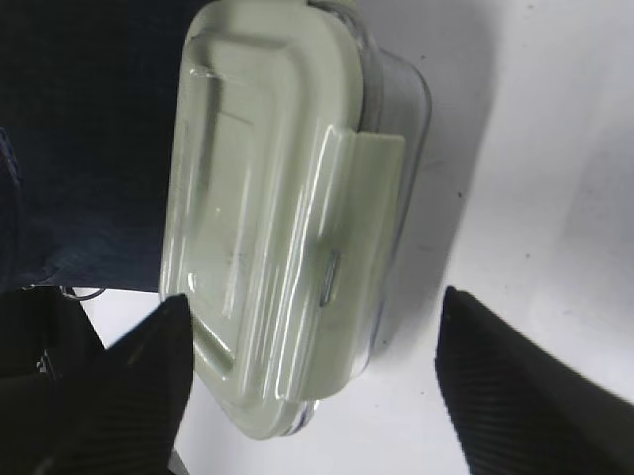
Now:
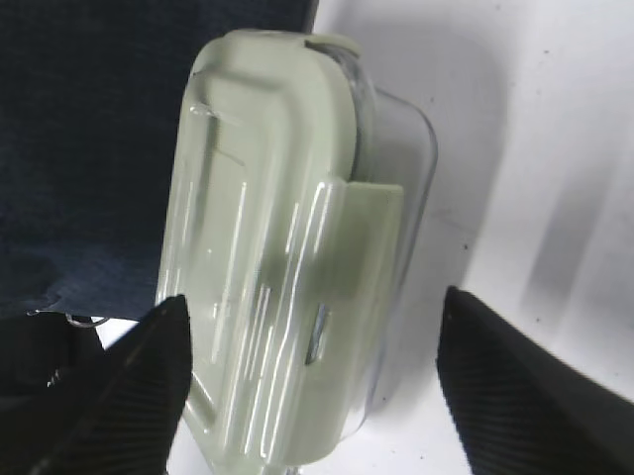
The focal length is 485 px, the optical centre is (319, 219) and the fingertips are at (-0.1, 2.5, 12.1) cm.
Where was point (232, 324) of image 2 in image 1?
[246, 276]
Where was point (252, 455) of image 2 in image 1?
[269, 396]
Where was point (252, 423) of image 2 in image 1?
[270, 363]
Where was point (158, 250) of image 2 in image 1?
[161, 216]
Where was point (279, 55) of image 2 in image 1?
[283, 14]
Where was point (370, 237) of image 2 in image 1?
[377, 184]
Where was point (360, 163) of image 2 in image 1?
[366, 115]
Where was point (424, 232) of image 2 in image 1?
[418, 183]
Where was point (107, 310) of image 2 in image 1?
[106, 280]
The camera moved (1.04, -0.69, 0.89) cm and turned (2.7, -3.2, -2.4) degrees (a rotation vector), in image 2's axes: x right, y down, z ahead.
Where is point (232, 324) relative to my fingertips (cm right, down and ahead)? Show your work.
Match in image 1: (246, 276)
Lens distortion: small
Corrected for the turn = (246, 276) rotated by (-2.7, 3.2, 2.4) degrees = (270, 296)
Disparity in x = 270 - 232 = 38 px
Pixels from centre = 270 - 319 = -49 px
Depth = (focal length * move right - pixels from centre * move ahead) / disparity = (485 * 1.04 - (-49) * 0.89) / 38 = (504.4 - (-43.61)) / 38 = 548.01 / 38 = 14.4 cm
Right of the camera = (x - centre x) * depth / focal length = (232 - 319) * 14.4 / 485 = -2.6 cm
Down from the camera = (y - centre y) * depth / focal length = (324 - 219) * 14.4 / 485 = 3.1 cm
Offset = (right, down, depth) - fingertips = (-2.6, 3.1, 14.4) - (-0.1, 2.5, 12.1) = (-2.5, 0.6, 2.3) cm
Would closing now pinch that exact spot? no
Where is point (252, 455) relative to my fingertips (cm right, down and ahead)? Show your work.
Match in image 1: (269, 396)
Lens distortion: small
Corrected for the turn = (269, 396) rotated by (-2.7, 3.2, 2.4) degrees = (288, 420)
Disparity in x = 288 - 252 = 36 px
Pixels from centre = 288 - 319 = -31 px
Depth = (focal length * move right - pixels from centre * move ahead) / disparity = (485 * 1.04 - (-31) * 0.89) / 36 = (504.4 - (-27.59)) / 36 = 531.99 / 36 = 14.8 cm
Right of the camera = (x - centre x) * depth / focal length = (252 - 319) * 14.8 / 485 = -2.0 cm
Down from the camera = (y - centre y) * depth / focal length = (455 - 219) * 14.8 / 485 = 7.2 cm
Offset = (right, down, depth) - fingertips = (-2.0, 7.2, 14.8) - (-0.1, 2.5, 12.1) = (-1.9, 4.7, 2.7) cm
Would closing now pinch that exact spot? no
